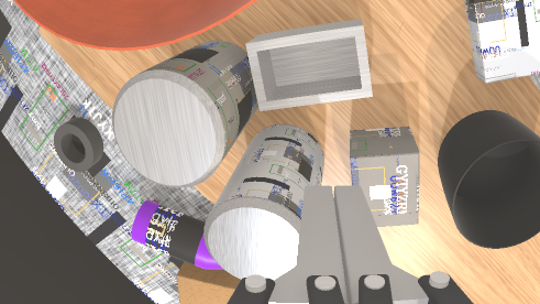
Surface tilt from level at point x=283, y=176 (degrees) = 90
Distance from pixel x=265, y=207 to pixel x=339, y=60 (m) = 0.133
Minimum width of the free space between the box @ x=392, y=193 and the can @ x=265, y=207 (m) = 0.023
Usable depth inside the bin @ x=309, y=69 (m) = 0.038
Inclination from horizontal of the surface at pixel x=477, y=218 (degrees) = 88
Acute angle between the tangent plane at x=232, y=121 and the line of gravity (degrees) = 0
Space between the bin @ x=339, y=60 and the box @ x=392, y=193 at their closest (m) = 0.040
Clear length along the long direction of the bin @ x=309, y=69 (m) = 0.066
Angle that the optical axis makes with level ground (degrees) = 63
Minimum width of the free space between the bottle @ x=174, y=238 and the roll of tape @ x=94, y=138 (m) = 0.064
